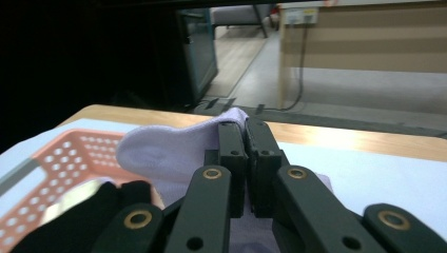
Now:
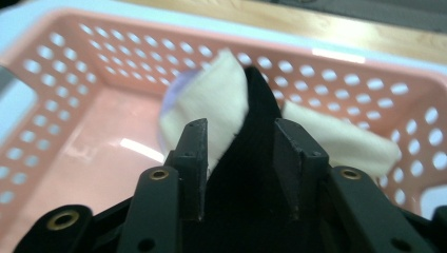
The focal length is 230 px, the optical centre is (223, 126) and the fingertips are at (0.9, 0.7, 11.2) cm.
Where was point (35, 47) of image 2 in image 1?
[53, 148]
